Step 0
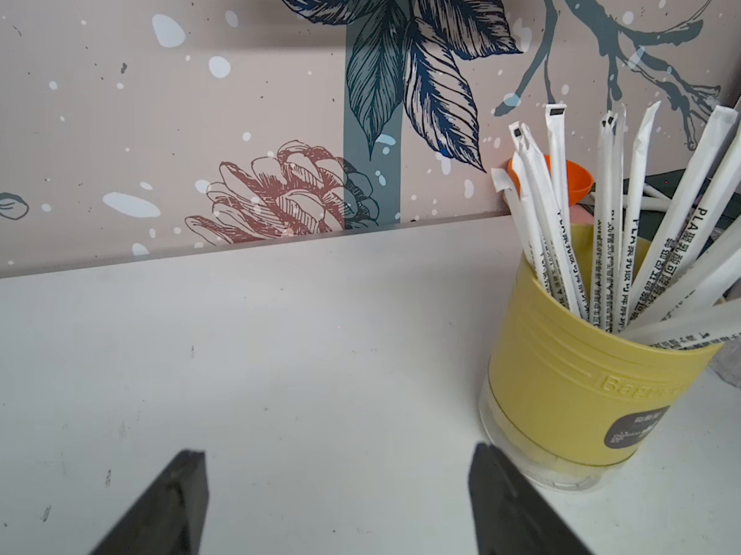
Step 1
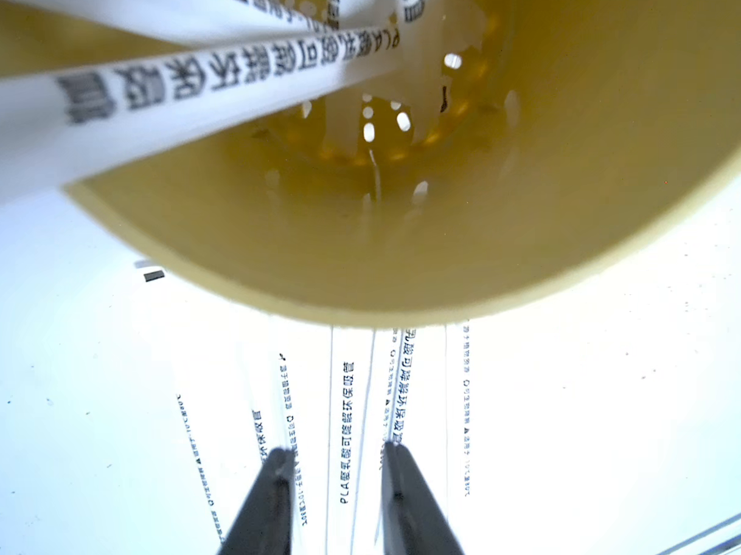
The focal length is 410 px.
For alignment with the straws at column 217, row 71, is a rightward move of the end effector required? No
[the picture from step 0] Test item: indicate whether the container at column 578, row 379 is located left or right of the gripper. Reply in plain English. Right.
